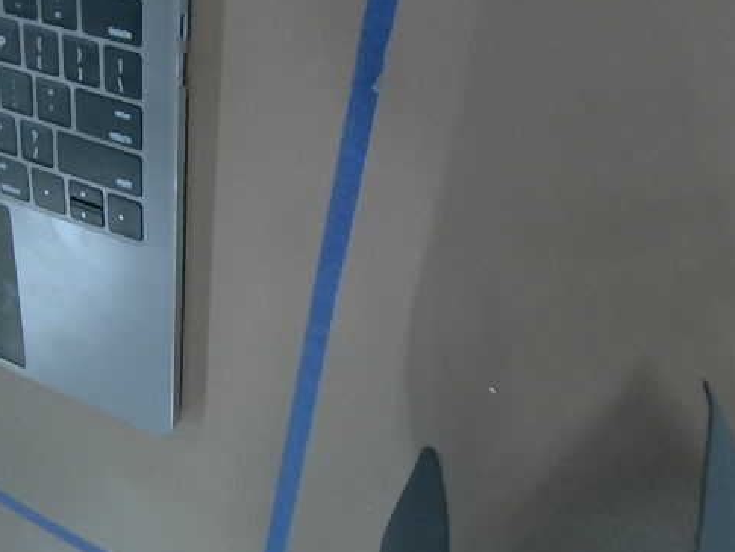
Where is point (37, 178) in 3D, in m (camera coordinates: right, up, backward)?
(-0.135, 0.040, -0.286)

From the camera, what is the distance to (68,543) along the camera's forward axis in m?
0.403

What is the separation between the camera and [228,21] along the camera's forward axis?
234 mm

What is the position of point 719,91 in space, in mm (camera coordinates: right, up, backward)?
(93, 49, -183)

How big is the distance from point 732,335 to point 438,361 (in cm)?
9.5

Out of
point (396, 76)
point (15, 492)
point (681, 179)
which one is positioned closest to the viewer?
point (681, 179)

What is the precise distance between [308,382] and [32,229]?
136 mm

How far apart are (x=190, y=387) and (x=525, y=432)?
0.149 m

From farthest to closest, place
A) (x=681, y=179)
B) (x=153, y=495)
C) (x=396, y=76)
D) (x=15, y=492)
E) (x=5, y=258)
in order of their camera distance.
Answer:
(x=15, y=492)
(x=153, y=495)
(x=5, y=258)
(x=396, y=76)
(x=681, y=179)

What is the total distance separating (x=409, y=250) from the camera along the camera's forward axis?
23.9 cm

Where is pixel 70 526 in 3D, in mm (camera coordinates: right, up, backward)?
(-165, -140, -395)

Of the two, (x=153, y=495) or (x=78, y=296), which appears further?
(x=153, y=495)

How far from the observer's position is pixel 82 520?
0.388 metres

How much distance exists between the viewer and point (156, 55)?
241mm

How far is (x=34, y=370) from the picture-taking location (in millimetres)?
340

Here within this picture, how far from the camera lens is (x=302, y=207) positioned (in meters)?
0.251

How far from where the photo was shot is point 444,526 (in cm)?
18.8

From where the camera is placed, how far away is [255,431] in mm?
305

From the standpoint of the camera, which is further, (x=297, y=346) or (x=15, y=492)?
(x=15, y=492)

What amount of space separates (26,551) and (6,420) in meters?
0.099

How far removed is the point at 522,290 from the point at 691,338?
0.173 feet

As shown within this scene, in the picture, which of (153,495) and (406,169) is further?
(153,495)

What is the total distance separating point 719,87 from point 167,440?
10.67 inches
